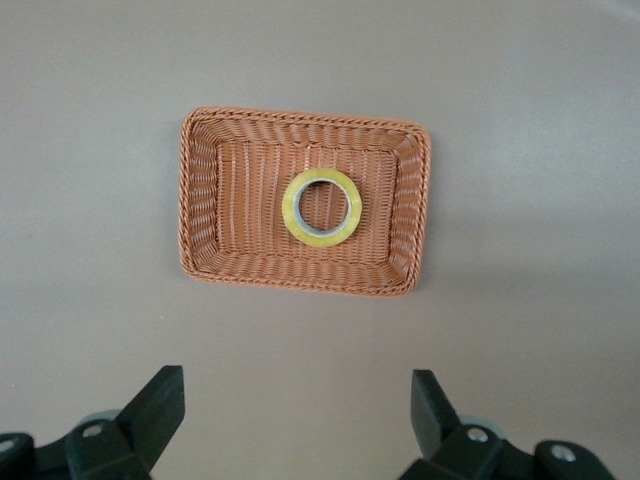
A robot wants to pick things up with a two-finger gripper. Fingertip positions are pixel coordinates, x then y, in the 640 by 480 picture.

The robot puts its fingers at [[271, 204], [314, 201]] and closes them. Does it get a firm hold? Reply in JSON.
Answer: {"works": true}

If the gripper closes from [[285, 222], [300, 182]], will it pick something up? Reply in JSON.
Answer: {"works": false, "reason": "finger_hits_object"}

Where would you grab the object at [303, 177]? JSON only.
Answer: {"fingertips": [[286, 179], [308, 196]]}

